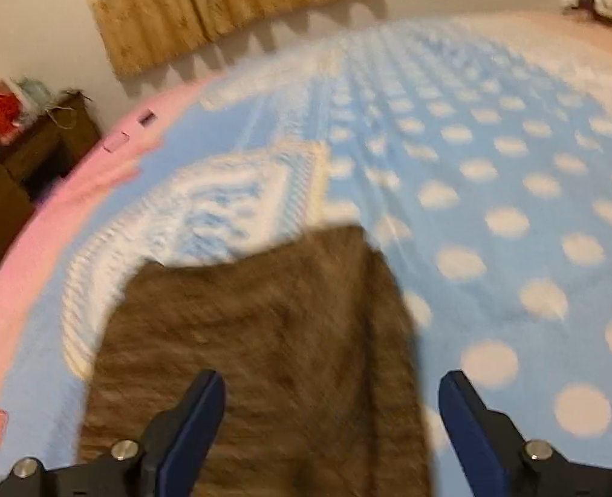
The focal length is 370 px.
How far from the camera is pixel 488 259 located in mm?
226

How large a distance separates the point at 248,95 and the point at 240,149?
1.010ft

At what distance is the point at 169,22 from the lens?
1666 mm

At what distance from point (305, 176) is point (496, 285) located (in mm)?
233

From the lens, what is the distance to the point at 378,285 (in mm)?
226

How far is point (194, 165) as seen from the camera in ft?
1.712

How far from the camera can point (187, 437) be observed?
0.079 meters

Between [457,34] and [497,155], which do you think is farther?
[457,34]

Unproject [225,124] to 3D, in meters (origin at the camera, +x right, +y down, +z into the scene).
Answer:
(-0.145, -0.225, 0.633)

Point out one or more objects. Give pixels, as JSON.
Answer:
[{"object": "dark brown wooden cabinet", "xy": [0, 189]}]

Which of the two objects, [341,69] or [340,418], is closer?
[340,418]

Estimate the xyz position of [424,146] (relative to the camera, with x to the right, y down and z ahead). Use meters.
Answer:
(0.119, -0.107, 0.357)

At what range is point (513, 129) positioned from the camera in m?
0.333

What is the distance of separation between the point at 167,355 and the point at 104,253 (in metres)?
0.257

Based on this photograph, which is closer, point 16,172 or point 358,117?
point 358,117

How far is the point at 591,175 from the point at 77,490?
14.81 inches

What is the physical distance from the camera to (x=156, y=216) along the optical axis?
17.17 inches

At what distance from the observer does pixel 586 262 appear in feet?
0.635
